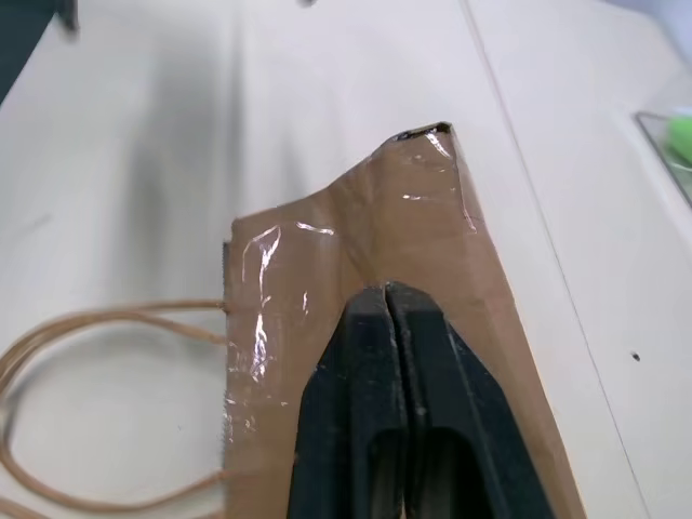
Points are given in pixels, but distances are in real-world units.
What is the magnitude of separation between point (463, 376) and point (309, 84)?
310mm

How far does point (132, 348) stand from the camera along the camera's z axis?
0.643 ft

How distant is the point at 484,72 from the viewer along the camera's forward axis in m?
0.429

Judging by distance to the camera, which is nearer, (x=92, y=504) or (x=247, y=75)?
(x=92, y=504)

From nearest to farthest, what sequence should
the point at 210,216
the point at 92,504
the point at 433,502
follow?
the point at 433,502, the point at 92,504, the point at 210,216

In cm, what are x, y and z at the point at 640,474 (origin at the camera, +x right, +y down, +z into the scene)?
(18.4, 13.2, 26.0)

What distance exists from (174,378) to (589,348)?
10.72 inches

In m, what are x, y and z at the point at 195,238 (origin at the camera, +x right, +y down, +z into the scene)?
(-0.080, -0.012, 0.235)

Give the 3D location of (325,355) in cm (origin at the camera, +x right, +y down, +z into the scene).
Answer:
(-0.2, 1.6, 7.1)

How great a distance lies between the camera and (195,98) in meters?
0.286

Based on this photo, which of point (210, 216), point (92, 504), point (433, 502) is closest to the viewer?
point (433, 502)

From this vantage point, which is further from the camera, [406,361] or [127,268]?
[127,268]

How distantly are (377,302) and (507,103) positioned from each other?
0.403m

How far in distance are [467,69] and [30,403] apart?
0.433 m

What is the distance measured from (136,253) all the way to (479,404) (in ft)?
0.675

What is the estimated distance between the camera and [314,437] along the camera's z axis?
6.0 centimetres

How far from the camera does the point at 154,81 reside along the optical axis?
282mm

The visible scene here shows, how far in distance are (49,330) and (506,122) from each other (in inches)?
15.31

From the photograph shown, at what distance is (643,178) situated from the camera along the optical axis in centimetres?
43.3

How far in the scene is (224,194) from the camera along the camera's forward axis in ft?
0.840

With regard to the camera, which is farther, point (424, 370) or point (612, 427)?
point (612, 427)

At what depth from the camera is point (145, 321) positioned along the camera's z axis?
204 millimetres

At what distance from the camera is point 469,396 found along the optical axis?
62 mm
